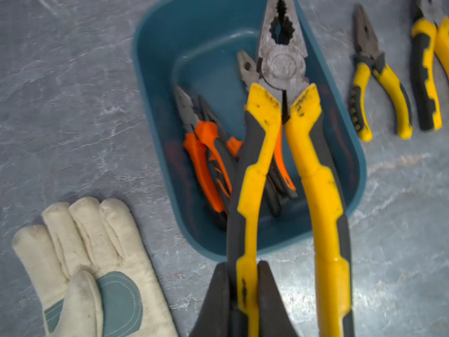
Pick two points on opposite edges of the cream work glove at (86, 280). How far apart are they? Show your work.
Actual size: about 12.9 cm
Edge pixels: (39, 298), (147, 257)
Apparent size = sqrt((147 - 39)^2 + (298 - 257)^2) = 116 px
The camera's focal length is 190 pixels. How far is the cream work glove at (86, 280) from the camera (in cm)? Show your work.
Depth = focal length * actual size / apparent size = 190 * 12.9 / 116 = 21.1 cm
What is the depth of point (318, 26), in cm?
24.0
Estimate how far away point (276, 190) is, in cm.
20.4
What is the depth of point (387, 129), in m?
0.219
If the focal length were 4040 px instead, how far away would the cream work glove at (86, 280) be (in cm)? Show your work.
Depth = focal length * actual size / apparent size = 4040 * 12.9 / 116 = 449.3 cm
